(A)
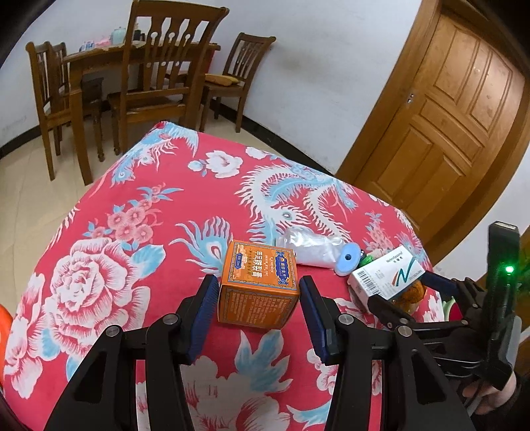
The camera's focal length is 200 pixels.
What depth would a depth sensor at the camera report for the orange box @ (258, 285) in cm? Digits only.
11.4
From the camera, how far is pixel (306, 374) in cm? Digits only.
13.7
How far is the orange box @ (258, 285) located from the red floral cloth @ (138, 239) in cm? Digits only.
13.3
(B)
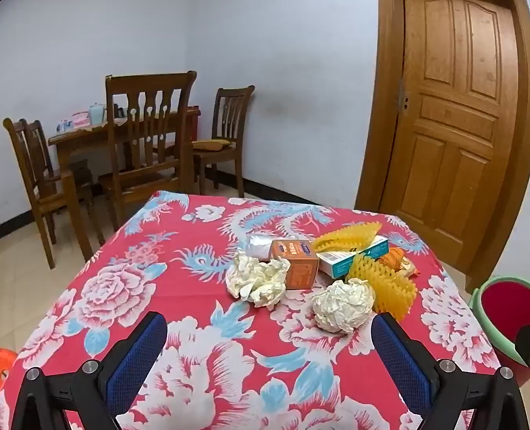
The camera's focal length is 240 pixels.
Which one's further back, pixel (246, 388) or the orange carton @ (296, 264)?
orange carton @ (296, 264)
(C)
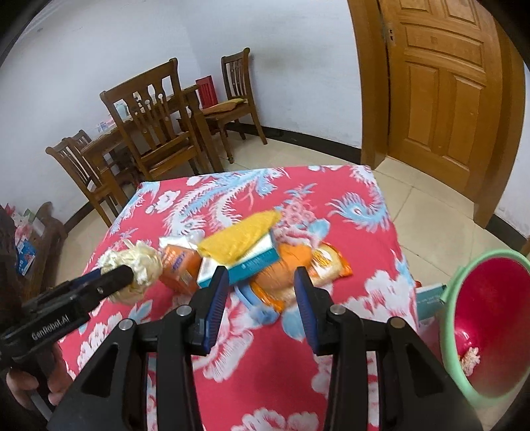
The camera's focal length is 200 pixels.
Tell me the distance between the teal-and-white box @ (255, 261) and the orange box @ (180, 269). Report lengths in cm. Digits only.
8.7
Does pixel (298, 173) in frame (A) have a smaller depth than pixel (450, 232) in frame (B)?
Yes
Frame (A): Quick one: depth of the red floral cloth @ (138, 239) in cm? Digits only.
17.4
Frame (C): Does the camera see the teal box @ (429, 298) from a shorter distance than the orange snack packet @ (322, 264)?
No
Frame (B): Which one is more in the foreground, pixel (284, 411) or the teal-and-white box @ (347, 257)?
pixel (284, 411)
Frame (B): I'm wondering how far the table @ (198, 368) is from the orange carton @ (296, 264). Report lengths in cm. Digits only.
15.1
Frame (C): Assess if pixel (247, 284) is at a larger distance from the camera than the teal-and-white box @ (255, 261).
Yes
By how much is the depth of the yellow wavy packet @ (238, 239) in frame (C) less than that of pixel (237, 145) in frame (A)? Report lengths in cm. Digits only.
14.8
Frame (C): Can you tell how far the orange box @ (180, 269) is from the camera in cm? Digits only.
20.8
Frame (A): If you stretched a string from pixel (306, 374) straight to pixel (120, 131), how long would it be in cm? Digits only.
104.3
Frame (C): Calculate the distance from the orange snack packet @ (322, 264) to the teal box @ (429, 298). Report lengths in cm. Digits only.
42.8
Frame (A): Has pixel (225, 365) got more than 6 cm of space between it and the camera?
Yes
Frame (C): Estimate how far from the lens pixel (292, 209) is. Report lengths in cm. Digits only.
30.4
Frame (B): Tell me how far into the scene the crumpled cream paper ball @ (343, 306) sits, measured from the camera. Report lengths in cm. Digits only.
20.0
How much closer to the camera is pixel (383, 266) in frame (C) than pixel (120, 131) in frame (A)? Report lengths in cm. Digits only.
49.7
